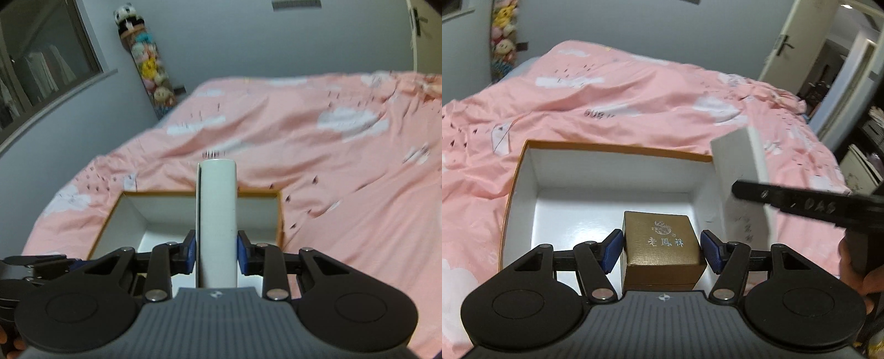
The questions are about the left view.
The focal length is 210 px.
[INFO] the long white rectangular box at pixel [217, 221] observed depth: 0.132 m
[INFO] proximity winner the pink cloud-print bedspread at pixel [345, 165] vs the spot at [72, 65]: the pink cloud-print bedspread at pixel [345, 165]
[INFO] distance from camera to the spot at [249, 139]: 0.545 m
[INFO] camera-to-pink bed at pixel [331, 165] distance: 0.418 m
